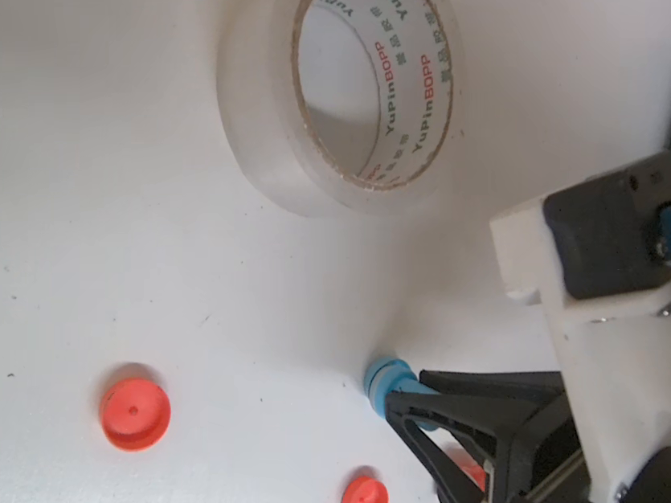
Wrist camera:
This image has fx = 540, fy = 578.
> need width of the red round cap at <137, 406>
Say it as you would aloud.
Three centimetres
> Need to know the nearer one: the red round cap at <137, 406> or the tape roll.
The red round cap
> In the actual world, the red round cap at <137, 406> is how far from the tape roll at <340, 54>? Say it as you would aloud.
Seventeen centimetres
